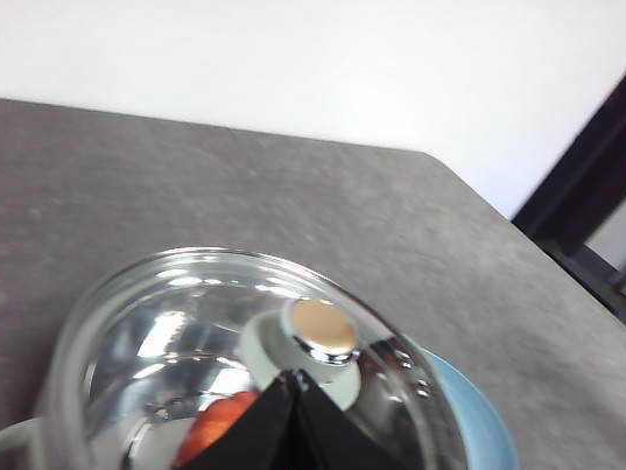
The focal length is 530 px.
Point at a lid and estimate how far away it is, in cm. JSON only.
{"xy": [187, 329], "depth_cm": 37.0}
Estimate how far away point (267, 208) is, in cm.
71.7
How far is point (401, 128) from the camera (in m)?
1.074
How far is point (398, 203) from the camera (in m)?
0.902
